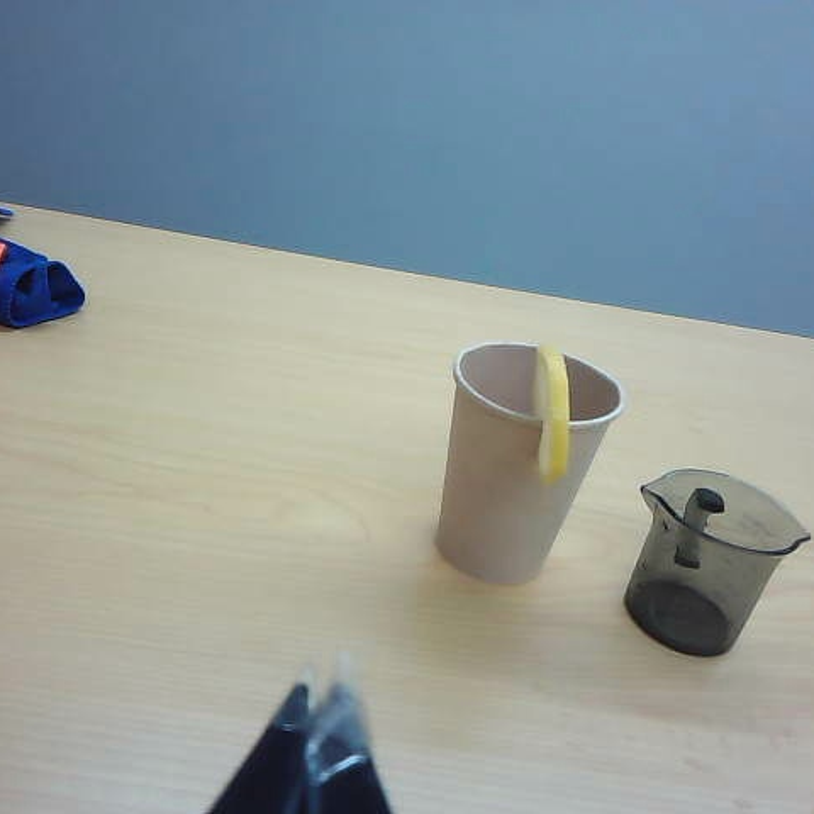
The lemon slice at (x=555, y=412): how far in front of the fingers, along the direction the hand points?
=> Counting only the direction the gripper points, the lemon slice at (x=555, y=412) is ahead of the jaw tips by 17.2 centimetres.
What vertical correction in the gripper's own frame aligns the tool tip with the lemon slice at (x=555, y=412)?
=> In the gripper's own frame, the vertical correction needed to align with the lemon slice at (x=555, y=412) is 5.3 centimetres down.
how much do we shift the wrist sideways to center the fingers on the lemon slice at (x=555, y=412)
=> The left/right gap between the gripper fingers and the lemon slice at (x=555, y=412) measures 6.5 centimetres right.
